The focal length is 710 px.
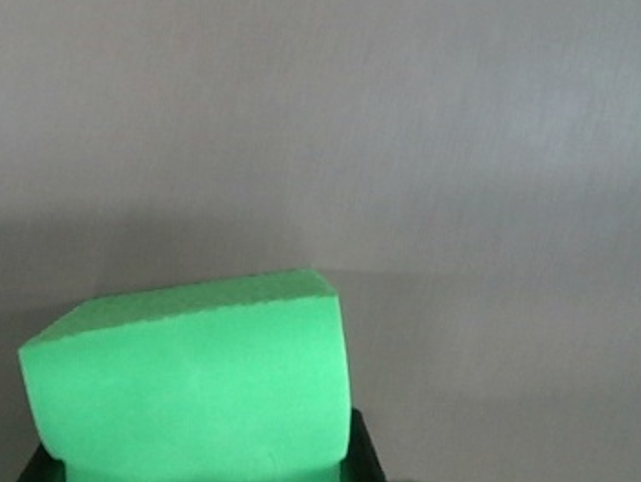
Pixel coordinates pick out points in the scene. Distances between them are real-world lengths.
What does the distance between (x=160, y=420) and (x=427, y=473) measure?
0.303 feet

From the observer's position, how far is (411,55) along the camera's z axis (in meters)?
0.188

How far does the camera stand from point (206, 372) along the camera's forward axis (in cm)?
13.1

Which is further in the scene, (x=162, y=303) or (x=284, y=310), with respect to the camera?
(x=162, y=303)

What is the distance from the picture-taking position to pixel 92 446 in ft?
0.431

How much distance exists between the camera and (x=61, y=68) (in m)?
0.180

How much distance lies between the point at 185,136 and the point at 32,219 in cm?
4.7

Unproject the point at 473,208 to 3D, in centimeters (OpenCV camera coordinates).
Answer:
(4.0, -0.9, 19.3)

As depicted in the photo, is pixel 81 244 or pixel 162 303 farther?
pixel 81 244

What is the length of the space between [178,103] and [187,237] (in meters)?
0.036

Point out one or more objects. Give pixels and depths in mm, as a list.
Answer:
- green cube [187,448]: 133 mm

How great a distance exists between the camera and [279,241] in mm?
189

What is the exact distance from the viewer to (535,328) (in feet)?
0.646

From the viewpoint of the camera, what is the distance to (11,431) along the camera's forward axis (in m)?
0.187

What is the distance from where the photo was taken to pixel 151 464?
13.3cm

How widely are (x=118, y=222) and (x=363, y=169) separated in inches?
2.63

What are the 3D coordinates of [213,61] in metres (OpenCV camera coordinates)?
(-0.029, -0.048, 0.184)

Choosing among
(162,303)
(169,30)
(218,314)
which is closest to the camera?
(218,314)
